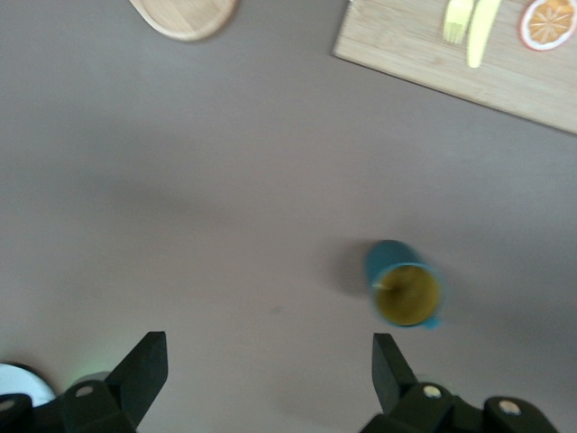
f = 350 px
Query: Camera-to-pixel (22, 59) range? Answer in centimetres.
Result: Roughly 47.2cm.
Query: depth from camera for pixel (514, 340)
Answer in centimetres.
Result: I'd say 50.2cm.
Query: Please determine how far apart pixel (365, 216) and pixel (68, 121) are. Answer in centimetres.
Result: About 43.5cm.
Query: Need depth of pixel (339, 279) from the camera. Answer in centimetres.
Result: Estimated at 50.5cm.
